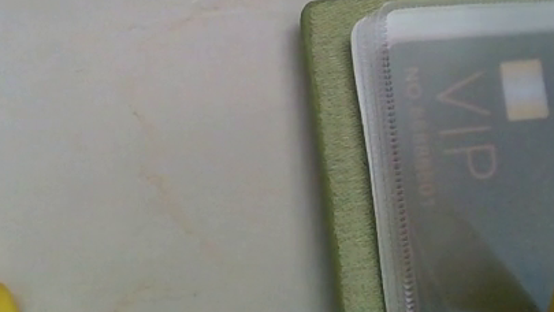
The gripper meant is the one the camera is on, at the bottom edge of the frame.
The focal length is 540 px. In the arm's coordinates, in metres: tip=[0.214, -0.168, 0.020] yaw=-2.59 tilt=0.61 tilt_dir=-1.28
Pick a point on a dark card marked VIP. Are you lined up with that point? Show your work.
Dark card marked VIP: at (541, 178)
Going straight down, the gripper lands at: (270, 298)
Offset right in the picture ≈ 0.050 m
Offset up in the picture ≈ 0.022 m
Picture right, in the arm's axes = (cos(yaw), sin(yaw)) = (cos(-2.59), sin(-2.59)) = (-0.852, -0.524)
Picture up, in the arm's axes = (-sin(yaw), cos(yaw)) = (0.524, -0.852)
Move = offset right · picture right + offset up · picture up = 0.050 · (-0.852, -0.524) + 0.022 · (0.524, -0.852) = (-0.031, -0.045) m
New position = tip + move = (0.214, -0.168) + (-0.031, -0.045) = (0.183, -0.213) m
Length of the move = √((-0.031)² + (-0.045)²) = 0.055 m
Lined up (within 0.02 m)? 0.055 ≥ 0.02, so no
